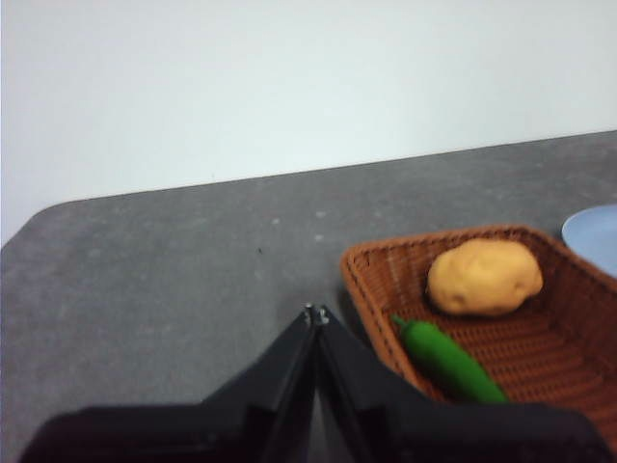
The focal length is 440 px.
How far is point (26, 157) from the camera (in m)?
0.70
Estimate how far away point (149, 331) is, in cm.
41.9
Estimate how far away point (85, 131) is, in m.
0.71
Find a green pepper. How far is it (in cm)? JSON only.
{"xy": [449, 360], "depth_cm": 29.9}
